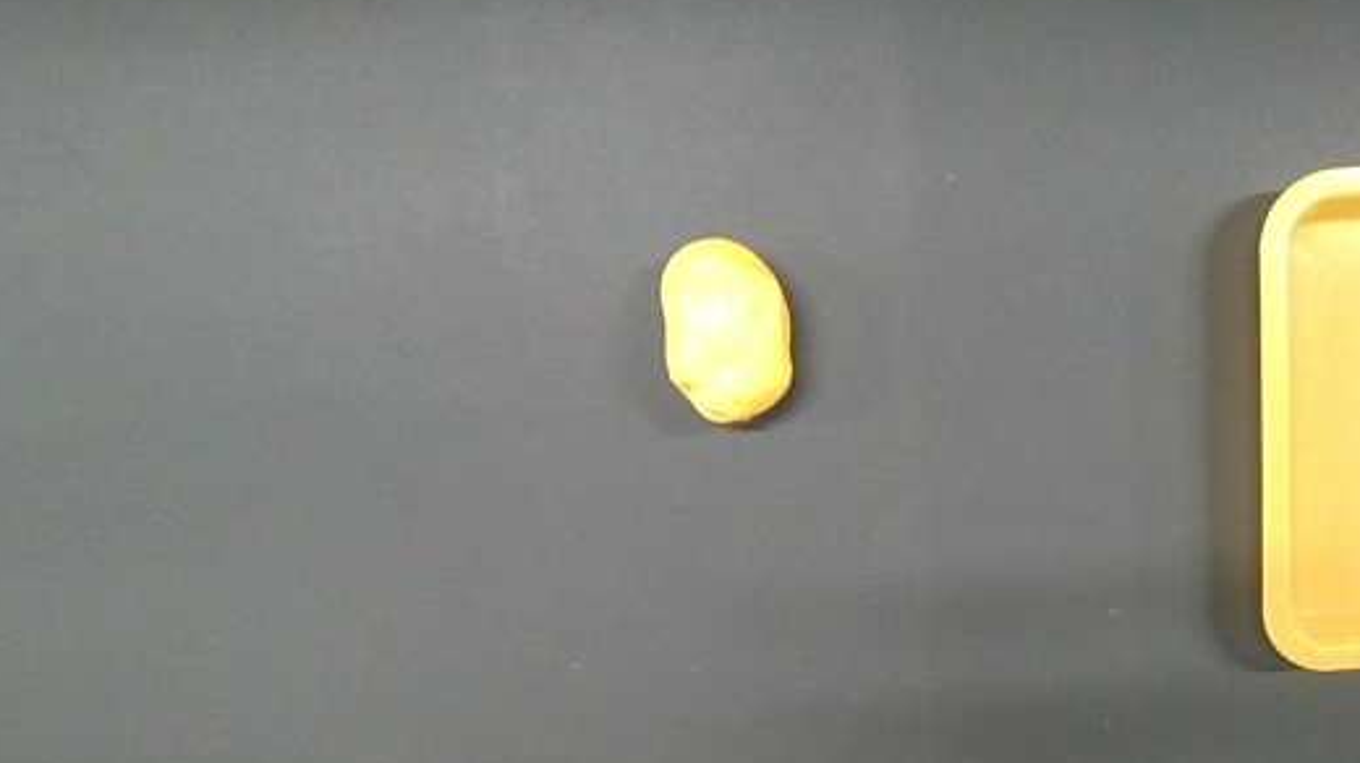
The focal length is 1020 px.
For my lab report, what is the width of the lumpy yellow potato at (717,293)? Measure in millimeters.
Around 62 mm across.
